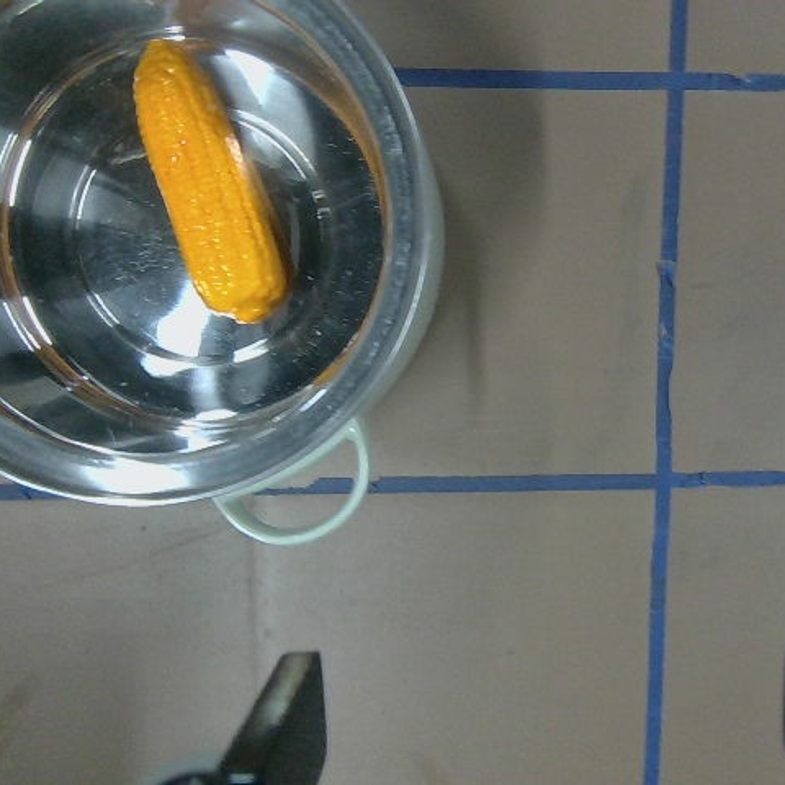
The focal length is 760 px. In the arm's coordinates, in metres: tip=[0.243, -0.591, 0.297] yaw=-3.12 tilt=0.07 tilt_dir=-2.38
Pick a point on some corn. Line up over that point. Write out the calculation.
Corn: pixel (211, 188)
Where the gripper would land: (490, 465)
Error right in the picture ≈ -0.131 m
Error up in the picture ≈ 0.146 m
Picture right, in the arm's axes = (cos(yaw), sin(yaw)) = (cos(-3.12), sin(-3.12)) = (-1.000, -0.022)
Picture up, in the arm's axes = (-sin(yaw), cos(yaw)) = (0.022, -1.000)
Move = error right · picture right + error up · picture up = -0.131 · (-1.000, -0.022) + 0.146 · (0.022, -1.000) = (0.134, -0.143) m
Target = tip + move = (0.243, -0.591) + (0.134, -0.143) = (0.377, -0.734) m
Distance to move = √(0.134² + (-0.143)²) = 0.196 m
Lined up before the move (within 0.02 m)? 0.196 ≥ 0.02, so no
